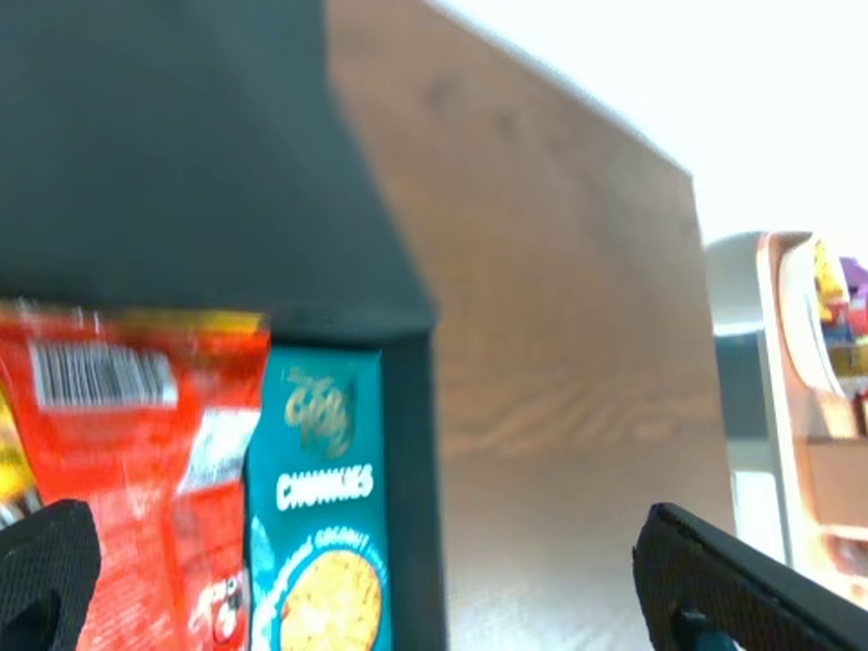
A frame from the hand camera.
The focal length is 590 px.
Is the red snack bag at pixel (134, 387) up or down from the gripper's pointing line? Down.
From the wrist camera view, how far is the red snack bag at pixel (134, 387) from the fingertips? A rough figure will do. Approximately 12 cm.
